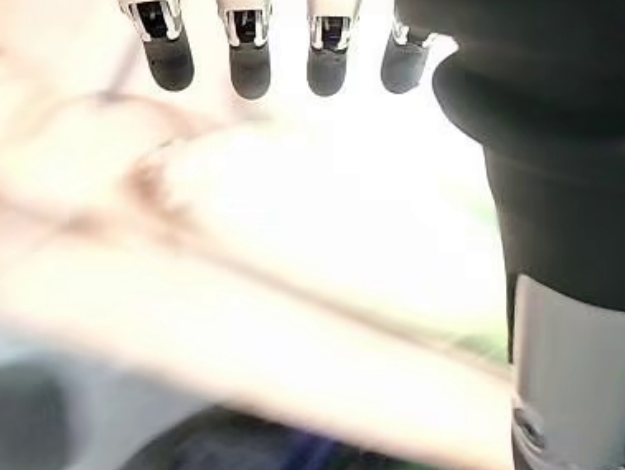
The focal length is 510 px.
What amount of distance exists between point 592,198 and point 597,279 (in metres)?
0.01

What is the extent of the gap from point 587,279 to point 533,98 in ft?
0.07

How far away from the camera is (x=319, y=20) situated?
15.3 centimetres

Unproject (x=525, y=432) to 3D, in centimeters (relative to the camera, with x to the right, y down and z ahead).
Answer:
(3.2, 3.0, 8.3)

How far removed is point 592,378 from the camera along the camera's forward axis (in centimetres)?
6.9

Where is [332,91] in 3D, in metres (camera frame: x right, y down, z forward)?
(0.007, -0.051, 0.180)

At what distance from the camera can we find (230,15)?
150 mm

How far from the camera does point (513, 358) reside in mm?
81

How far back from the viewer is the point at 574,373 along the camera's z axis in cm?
7.0

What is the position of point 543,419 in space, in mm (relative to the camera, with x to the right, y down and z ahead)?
(33, 26, 78)

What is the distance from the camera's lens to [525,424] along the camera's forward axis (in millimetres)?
82

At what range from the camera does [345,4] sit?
144mm

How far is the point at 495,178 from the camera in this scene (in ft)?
0.21

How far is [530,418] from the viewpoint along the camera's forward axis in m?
0.08

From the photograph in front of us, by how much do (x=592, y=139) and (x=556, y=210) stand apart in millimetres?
10
